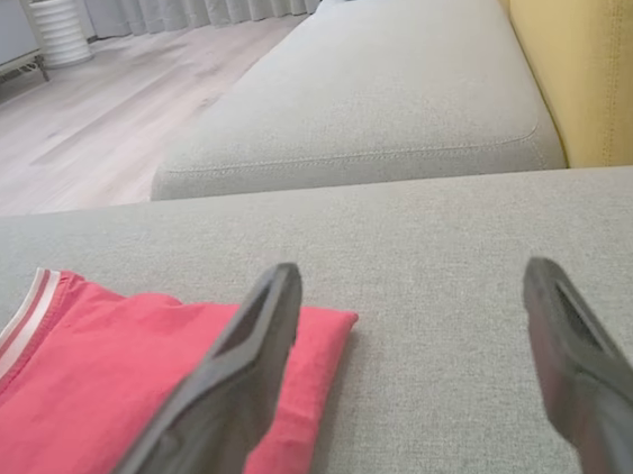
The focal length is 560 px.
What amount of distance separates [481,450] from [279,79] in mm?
803

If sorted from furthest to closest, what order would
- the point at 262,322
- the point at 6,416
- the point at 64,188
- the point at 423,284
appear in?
the point at 64,188 > the point at 423,284 > the point at 6,416 > the point at 262,322

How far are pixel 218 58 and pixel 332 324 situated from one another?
9.376 feet

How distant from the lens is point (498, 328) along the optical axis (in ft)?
1.011

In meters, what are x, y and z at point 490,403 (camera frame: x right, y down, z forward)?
(0.087, 0.084, 0.269)

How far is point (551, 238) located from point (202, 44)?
336.3 centimetres

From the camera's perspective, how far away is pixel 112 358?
0.299 meters

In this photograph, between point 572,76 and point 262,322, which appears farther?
point 572,76

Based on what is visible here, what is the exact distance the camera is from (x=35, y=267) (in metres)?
0.504

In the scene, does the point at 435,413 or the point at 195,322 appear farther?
the point at 195,322

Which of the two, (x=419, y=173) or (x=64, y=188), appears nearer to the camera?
(x=419, y=173)

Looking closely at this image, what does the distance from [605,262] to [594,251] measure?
1.3cm

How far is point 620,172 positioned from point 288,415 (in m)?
0.377

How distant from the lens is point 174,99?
2408 mm

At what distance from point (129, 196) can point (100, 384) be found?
4.527ft

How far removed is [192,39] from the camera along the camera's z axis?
3.620m

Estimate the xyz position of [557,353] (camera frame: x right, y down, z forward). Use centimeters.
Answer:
(3.8, 1.9, 8.4)

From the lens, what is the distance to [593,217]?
0.390m

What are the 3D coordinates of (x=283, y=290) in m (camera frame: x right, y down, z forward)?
(-0.006, 0.010, 0.102)

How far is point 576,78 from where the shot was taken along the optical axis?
0.613m

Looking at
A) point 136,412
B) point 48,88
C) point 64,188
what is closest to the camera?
point 136,412

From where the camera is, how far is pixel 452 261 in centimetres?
37.2

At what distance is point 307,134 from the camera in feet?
2.437
